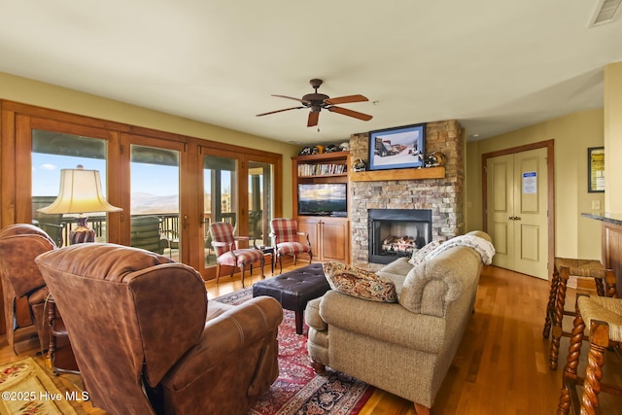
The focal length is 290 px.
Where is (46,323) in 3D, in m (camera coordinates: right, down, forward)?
(-2.02, 0.88, 2.19)

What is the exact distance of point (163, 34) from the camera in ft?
6.66

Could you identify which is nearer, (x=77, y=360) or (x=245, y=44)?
(x=77, y=360)

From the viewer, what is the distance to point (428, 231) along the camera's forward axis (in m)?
4.48

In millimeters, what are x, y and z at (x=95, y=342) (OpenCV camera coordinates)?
(-903, 567, 1207)

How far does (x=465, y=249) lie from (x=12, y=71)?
13.5 ft

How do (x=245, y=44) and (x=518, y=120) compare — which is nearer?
(x=245, y=44)

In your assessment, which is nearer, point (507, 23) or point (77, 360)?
point (77, 360)

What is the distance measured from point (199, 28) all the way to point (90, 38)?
83 cm

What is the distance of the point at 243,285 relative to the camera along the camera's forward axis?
13.2 feet

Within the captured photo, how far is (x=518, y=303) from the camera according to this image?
3375 mm

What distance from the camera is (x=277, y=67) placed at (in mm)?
2525

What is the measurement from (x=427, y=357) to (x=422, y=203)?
328cm

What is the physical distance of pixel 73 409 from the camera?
1.70m

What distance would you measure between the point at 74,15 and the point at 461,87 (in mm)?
3295

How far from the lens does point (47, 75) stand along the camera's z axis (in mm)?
2691

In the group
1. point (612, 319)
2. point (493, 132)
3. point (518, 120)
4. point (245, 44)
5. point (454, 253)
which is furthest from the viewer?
point (493, 132)

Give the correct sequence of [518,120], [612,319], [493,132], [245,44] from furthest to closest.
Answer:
[493,132]
[518,120]
[245,44]
[612,319]

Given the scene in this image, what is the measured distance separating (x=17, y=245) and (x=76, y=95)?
1.81 meters

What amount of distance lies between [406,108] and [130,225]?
3.80 metres

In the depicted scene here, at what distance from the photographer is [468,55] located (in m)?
2.34

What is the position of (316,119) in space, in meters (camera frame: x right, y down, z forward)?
(0.05, -0.91, 2.95)

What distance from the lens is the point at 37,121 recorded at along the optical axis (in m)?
2.85
